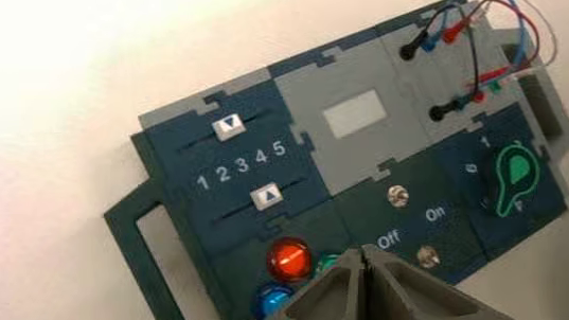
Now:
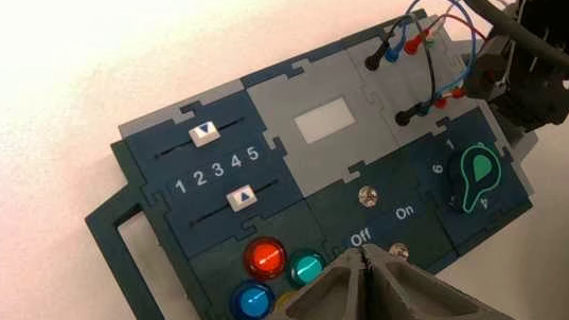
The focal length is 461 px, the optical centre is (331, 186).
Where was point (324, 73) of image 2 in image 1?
[356, 63]
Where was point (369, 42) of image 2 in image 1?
[405, 30]
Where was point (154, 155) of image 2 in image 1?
[175, 148]
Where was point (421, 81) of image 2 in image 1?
[458, 73]
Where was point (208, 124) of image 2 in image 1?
[233, 117]
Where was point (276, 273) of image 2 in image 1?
[300, 276]
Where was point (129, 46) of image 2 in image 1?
[150, 25]
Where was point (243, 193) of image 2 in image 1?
[268, 191]
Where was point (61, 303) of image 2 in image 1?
[79, 294]
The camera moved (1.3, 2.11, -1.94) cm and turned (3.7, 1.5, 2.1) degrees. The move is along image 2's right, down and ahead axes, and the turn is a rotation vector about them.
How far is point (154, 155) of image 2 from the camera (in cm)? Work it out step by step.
Same point in image 1: (175, 148)
Lens distortion: small
Without the rotation = (175, 148) rotated by (-3.7, -1.5, -2.1) degrees = (161, 184)
Shift in y = 184 - 155 = 29 px
Pixels from centre = 184 - 186 = -2 px
Depth = (focal length · move down - pixels from centre · move ahead) / shift = (461 · 2.11 - (-2) · (-1.94)) / 29 = (972.71 - 3.88) / 29 = 968.83 / 29 = 33.4 cm
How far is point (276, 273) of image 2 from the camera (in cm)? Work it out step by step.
Same point in image 1: (300, 276)
Lens distortion: small
Without the rotation = (300, 276) rotated by (-3.7, -1.5, -2.1) degrees = (291, 309)
Shift in y = 309 - 273 = 36 px
Pixels from centre = 309 - 186 = 123 px
Depth = (focal length · move down - pixels from centre · move ahead) / shift = (461 · 2.11 - 123 · (-1.94)) / 36 = (972.71 - (-238.62)) / 36 = 1211.33 / 36 = 33.6 cm
